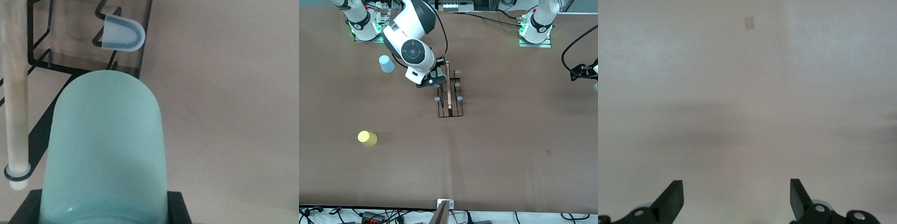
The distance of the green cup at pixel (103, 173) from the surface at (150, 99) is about 6.5 cm.
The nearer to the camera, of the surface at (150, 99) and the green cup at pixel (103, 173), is the green cup at pixel (103, 173).
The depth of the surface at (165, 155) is 41.9 cm.
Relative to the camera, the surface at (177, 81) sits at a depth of 35.5 cm.
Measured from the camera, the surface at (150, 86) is 36.2 cm away.
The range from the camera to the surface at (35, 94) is 38.2 cm.
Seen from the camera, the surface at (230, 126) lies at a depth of 38.2 cm.
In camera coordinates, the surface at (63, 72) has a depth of 35.4 cm.
